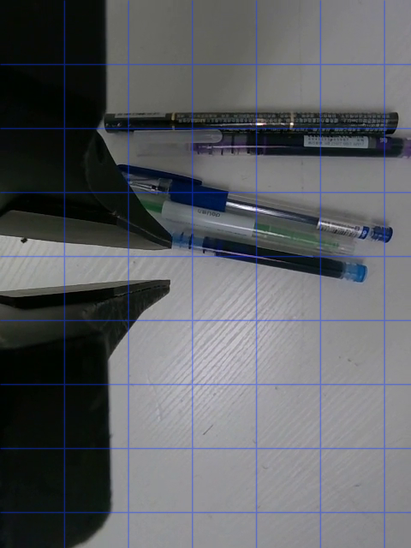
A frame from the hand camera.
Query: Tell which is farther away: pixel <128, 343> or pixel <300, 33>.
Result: Pixel <128, 343>
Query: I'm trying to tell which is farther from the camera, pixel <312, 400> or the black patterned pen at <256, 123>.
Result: Pixel <312, 400>
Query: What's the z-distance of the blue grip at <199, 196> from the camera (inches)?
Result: 6.8 inches
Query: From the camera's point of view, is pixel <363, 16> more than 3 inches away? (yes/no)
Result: Yes
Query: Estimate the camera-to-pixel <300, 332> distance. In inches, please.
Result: 7.5 inches
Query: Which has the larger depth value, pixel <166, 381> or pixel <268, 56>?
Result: Pixel <166, 381>
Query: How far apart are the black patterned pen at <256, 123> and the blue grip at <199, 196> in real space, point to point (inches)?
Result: 1.7 inches
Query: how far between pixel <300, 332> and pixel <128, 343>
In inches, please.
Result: 4.0 inches
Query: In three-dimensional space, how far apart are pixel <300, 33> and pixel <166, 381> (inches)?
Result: 7.8 inches
